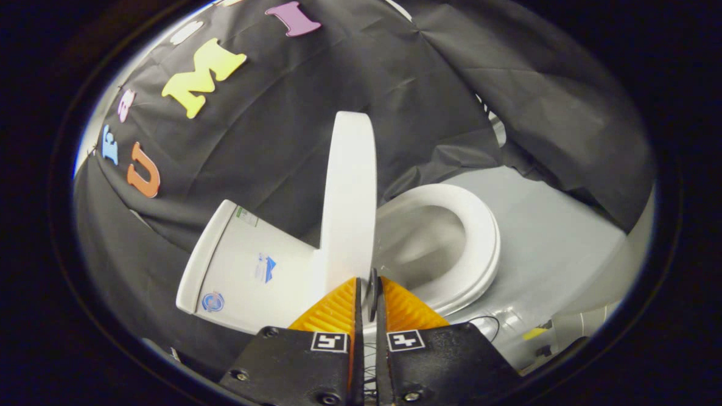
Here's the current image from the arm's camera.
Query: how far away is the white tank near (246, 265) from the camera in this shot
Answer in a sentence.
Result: Along the camera's viewing axis, the white tank near (246, 265) is 38.6 cm out.
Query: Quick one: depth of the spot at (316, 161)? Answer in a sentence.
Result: The spot at (316, 161) appears at a camera distance of 96.1 cm.
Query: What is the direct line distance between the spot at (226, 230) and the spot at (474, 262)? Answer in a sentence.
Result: The spot at (226, 230) and the spot at (474, 262) are 54.5 cm apart.
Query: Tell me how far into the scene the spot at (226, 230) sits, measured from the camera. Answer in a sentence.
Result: The picture puts the spot at (226, 230) at a depth of 40.3 cm.
